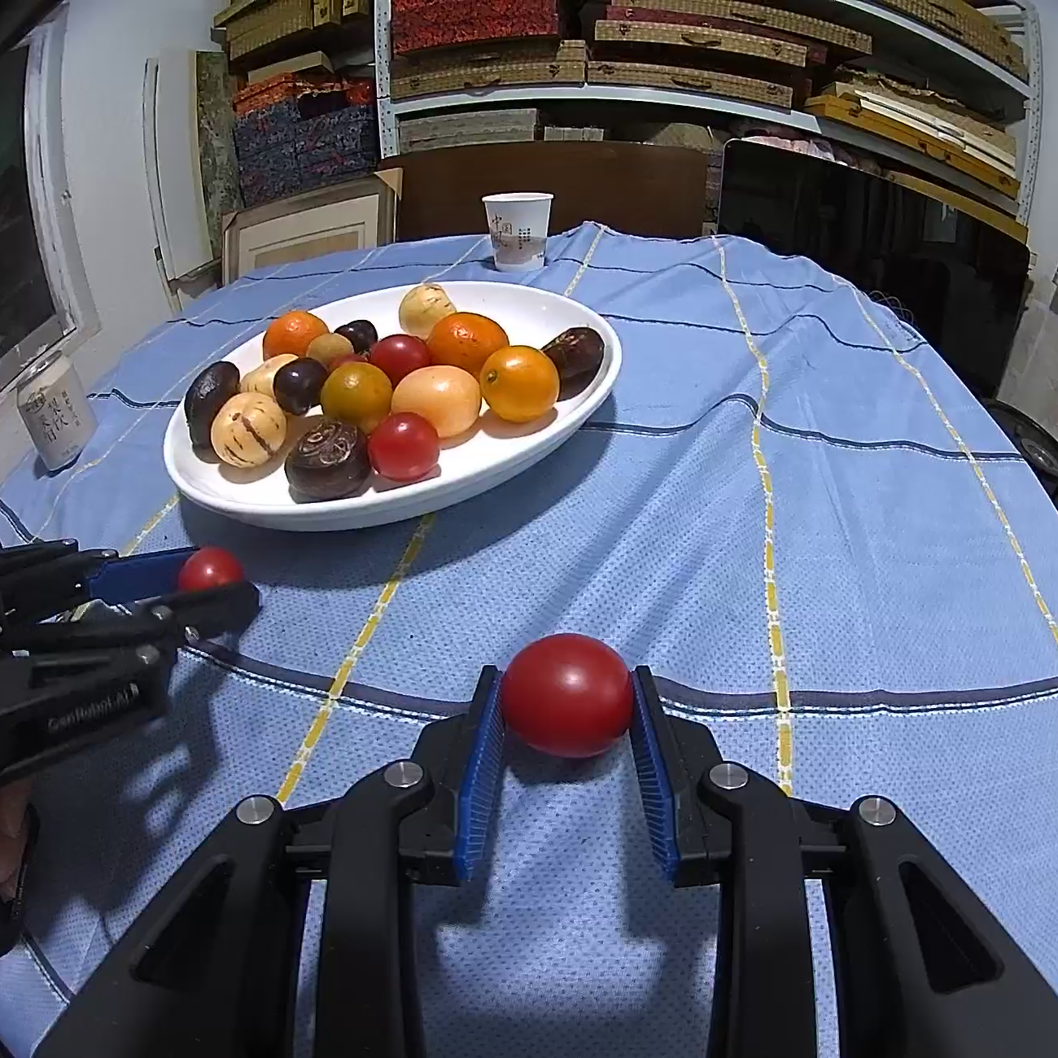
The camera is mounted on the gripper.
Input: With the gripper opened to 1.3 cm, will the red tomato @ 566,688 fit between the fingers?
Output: no
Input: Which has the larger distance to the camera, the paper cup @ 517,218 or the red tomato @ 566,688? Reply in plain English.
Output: The paper cup is the farther one.
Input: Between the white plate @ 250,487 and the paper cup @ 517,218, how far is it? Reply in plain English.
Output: 38.2 cm
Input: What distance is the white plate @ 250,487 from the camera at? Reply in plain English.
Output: About 20.8 cm from the camera.
